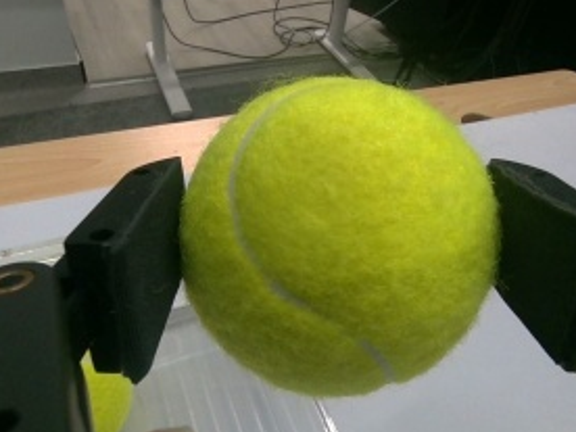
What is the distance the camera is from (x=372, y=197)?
85mm

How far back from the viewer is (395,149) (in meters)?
0.088

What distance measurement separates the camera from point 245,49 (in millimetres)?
2033

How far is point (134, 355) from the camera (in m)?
0.083

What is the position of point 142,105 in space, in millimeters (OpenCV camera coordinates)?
(-516, -394, 1645)

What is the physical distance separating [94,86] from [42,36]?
0.716 ft

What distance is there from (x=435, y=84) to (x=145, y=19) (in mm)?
1361

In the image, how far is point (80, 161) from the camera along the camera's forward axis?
39.8 centimetres

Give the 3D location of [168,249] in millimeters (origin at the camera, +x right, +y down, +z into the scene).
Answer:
(-26, 7, 99)

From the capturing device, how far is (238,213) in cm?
9.0

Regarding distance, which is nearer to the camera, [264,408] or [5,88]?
[264,408]

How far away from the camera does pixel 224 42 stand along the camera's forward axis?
2060 millimetres

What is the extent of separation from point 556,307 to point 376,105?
0.053 m

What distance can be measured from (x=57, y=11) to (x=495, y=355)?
5.680 ft

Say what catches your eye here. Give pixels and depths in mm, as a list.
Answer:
- tennis ball (339, 234): 84 mm

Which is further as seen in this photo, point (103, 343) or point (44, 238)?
point (44, 238)

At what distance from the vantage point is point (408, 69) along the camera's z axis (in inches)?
80.18

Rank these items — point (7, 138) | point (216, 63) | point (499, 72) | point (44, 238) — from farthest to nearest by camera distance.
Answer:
point (216, 63) → point (499, 72) → point (7, 138) → point (44, 238)
